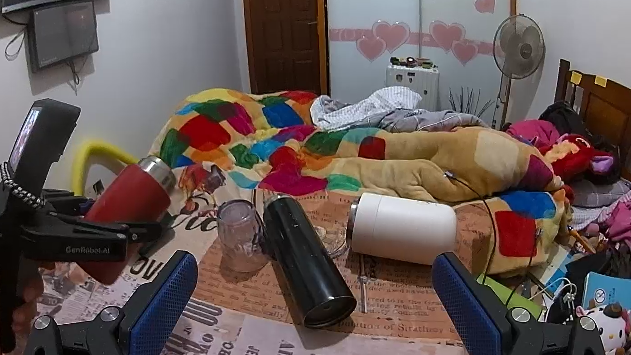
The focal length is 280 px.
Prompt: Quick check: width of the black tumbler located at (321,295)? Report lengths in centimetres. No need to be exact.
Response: 6 centimetres.

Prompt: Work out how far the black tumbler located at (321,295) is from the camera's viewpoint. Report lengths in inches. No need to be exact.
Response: 11 inches.

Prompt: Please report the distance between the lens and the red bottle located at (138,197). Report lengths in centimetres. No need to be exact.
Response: 21 centimetres.

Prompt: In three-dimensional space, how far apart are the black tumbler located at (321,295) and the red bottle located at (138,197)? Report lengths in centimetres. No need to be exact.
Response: 20 centimetres.

